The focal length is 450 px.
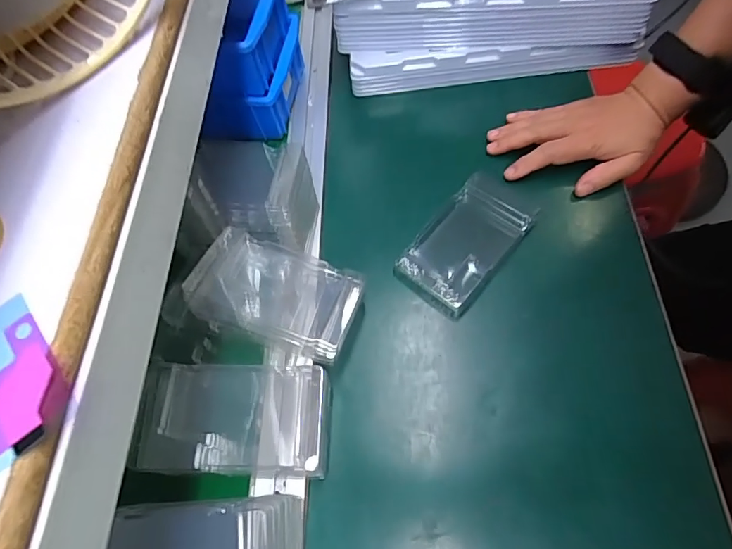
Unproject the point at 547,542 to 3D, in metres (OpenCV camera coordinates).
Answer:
(0.125, 0.184, 0.313)

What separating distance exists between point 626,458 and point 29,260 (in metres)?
0.382

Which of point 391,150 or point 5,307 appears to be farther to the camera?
point 391,150

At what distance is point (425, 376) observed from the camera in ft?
1.209

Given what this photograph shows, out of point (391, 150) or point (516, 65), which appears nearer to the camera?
point (516, 65)

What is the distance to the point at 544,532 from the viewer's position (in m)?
0.316

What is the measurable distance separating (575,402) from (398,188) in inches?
21.02

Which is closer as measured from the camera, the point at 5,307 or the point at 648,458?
the point at 5,307

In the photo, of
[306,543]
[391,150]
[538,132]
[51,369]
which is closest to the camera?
[51,369]

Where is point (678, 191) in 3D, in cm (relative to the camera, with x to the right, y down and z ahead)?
(53.4, -14.2, 77.7)

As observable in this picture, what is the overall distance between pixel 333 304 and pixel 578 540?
9.66 inches

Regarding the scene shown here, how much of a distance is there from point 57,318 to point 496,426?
30.0cm

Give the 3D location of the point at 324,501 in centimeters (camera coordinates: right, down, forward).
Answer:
(-3.0, 16.5, 33.1)

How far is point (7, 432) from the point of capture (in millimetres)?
153

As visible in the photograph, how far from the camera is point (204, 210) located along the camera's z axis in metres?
0.392

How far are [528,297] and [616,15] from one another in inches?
12.01

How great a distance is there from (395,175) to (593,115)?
39.6cm

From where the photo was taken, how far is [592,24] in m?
0.466

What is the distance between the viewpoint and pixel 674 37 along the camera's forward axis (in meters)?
0.414

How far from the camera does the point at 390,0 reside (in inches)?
18.09

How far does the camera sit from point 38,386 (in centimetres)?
15.9

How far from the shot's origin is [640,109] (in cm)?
42.7

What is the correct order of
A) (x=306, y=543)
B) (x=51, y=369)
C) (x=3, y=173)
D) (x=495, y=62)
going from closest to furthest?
1. (x=51, y=369)
2. (x=3, y=173)
3. (x=306, y=543)
4. (x=495, y=62)
